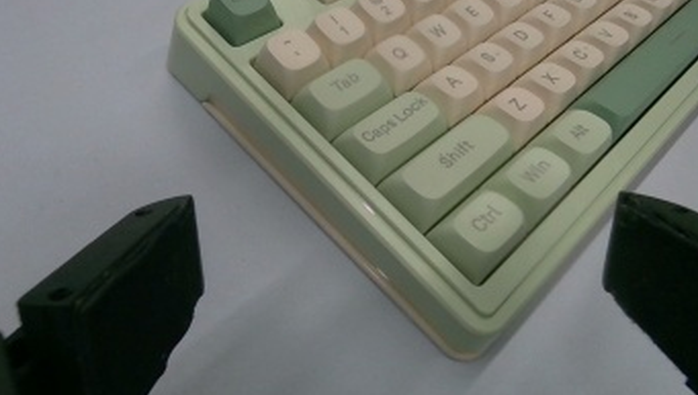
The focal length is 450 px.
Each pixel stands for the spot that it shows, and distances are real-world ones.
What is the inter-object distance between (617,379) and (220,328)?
4.34 inches

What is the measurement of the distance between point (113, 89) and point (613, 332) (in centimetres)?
18.8

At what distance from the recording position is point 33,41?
0.176 m

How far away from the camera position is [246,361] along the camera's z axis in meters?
0.118

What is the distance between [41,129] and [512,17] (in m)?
0.173

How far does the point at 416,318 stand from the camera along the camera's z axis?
4.80 inches

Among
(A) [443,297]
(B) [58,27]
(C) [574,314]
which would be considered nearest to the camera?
(A) [443,297]

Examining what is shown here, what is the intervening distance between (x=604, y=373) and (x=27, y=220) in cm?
17.4

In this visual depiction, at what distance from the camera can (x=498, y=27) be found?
160 mm

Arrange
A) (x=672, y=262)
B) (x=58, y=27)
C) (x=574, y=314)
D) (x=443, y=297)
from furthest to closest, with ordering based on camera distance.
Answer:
(x=58, y=27) → (x=574, y=314) → (x=443, y=297) → (x=672, y=262)

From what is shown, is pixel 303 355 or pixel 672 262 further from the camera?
pixel 303 355

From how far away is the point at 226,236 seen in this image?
0.451ft

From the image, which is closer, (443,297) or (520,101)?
(443,297)

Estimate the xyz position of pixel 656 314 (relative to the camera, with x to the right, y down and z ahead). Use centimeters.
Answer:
(5.5, 2.1, 7.8)

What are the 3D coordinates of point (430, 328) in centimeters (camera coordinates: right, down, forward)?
(2.2, 3.5, 11.9)

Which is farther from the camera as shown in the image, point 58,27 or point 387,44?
point 58,27

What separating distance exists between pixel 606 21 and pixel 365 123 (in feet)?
0.355

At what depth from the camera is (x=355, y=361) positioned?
120 millimetres

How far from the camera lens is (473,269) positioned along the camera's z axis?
0.110 metres

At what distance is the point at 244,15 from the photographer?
137 mm

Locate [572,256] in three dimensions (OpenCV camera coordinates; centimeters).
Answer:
(7.1, 1.9, 14.1)

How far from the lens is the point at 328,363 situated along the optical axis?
119mm

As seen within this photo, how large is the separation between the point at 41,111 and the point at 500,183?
158 mm
